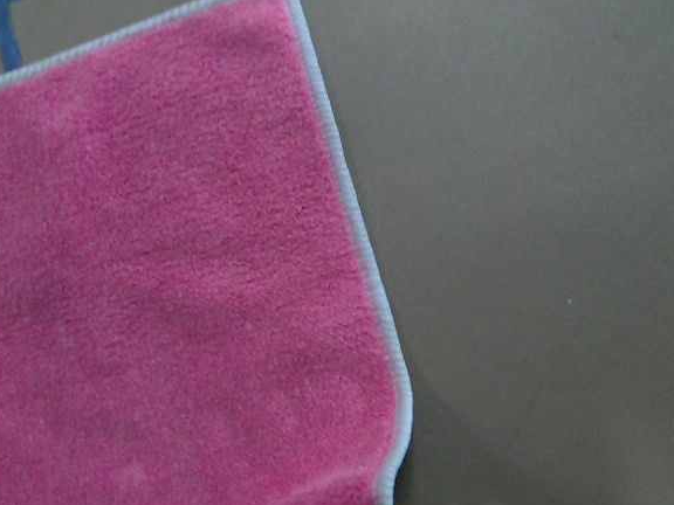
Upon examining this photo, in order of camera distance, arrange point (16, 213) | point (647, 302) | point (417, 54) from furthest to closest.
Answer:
1. point (16, 213)
2. point (417, 54)
3. point (647, 302)

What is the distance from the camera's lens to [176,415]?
215 mm

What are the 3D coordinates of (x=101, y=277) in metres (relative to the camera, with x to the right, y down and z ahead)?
(-0.097, 0.010, 0.224)

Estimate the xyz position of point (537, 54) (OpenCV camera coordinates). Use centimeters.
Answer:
(7.4, -7.3, 20.0)

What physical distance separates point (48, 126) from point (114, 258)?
0.213 feet

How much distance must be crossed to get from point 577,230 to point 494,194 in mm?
32

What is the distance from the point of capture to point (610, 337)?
0.620 feet

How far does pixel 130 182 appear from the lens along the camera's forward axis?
8.85 inches

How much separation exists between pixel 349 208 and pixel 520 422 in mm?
100

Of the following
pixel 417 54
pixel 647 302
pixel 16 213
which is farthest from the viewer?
pixel 16 213

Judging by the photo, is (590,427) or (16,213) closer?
(590,427)

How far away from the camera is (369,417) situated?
0.665 feet

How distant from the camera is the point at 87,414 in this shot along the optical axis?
0.723ft

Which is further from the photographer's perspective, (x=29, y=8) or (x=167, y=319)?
(x=29, y=8)

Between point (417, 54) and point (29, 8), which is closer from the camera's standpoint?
point (417, 54)

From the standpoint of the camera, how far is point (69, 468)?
0.220 m

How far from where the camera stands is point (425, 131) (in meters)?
0.206

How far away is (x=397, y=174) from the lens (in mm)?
207

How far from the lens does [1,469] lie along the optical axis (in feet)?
0.741

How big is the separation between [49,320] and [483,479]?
18.4 cm

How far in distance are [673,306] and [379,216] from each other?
0.107m

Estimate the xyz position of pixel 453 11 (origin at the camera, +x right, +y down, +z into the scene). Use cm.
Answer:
(4.4, -9.2, 20.7)

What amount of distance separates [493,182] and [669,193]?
60mm
